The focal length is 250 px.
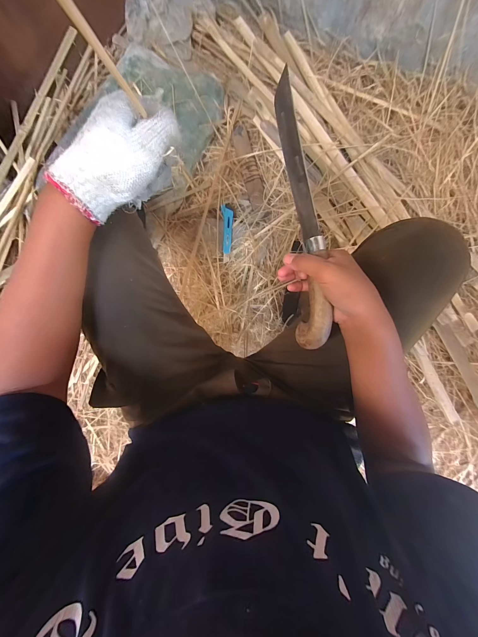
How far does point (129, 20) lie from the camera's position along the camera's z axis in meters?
0.757

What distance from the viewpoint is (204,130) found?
2.355ft

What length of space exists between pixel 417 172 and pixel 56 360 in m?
0.846

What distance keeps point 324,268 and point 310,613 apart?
0.272m

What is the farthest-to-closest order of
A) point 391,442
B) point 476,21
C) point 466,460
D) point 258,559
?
point 466,460
point 476,21
point 391,442
point 258,559

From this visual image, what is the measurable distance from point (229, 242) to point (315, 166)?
302mm

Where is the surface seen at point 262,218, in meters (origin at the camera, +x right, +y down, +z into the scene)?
(0.068, -0.285, 0.711)

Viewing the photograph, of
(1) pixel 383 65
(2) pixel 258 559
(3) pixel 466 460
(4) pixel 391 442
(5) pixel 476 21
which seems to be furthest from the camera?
(3) pixel 466 460

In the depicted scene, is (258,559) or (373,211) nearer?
(258,559)

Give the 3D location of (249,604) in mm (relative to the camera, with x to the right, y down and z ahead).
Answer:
(6, 168, 147)

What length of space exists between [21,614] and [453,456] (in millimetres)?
992

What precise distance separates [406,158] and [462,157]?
0.374 ft

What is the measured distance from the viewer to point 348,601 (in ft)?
0.512

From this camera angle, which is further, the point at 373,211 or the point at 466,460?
the point at 466,460

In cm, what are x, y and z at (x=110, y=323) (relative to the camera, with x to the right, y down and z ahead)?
(-16.2, 0.7, 31.6)

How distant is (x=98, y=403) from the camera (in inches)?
14.74

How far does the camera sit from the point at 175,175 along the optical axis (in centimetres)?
69.2

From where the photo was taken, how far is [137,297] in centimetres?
32.1

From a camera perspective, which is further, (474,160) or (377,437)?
(474,160)

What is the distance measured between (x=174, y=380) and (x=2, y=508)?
206 millimetres

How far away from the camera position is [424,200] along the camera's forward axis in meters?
0.631

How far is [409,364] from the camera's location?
0.699 m

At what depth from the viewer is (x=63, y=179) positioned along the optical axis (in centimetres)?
21.5
